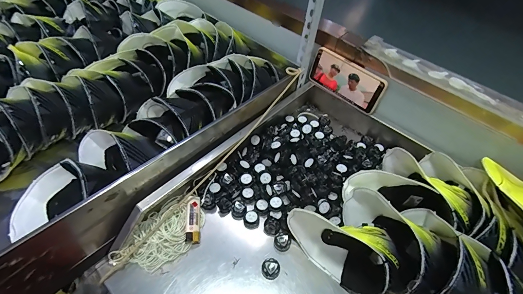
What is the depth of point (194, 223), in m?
0.45
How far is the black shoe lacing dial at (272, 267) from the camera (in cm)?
41.4
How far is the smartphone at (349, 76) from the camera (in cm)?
56.5
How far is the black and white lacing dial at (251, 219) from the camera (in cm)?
46.9
